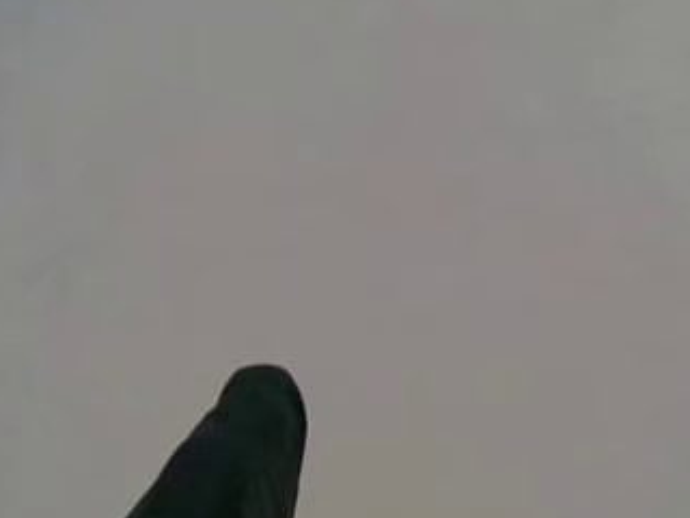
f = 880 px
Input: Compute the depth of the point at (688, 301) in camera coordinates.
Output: 41.8 cm
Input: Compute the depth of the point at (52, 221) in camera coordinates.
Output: 53.5 cm
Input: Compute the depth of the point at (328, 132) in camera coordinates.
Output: 54.2 cm
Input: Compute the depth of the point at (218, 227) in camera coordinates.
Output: 50.8 cm
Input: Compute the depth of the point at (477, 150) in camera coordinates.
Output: 51.0 cm
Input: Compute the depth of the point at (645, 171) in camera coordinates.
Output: 47.4 cm
